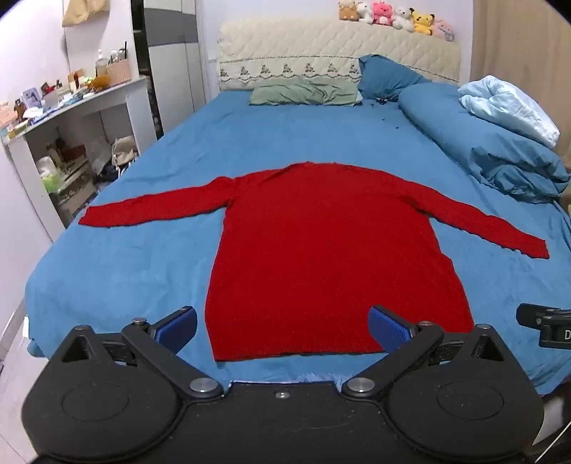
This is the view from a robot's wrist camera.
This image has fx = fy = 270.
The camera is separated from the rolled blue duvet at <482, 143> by 57.3 cm.
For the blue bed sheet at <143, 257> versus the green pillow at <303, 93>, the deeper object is the green pillow.
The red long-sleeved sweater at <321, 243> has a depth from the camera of 45.4 cm.
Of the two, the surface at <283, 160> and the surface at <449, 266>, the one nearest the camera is the surface at <449, 266>.
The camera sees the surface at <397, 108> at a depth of 105.4 cm.
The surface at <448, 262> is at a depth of 40.9 cm.
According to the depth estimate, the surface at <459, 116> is 67.5 cm from the camera.
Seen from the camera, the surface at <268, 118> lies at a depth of 93.5 cm.
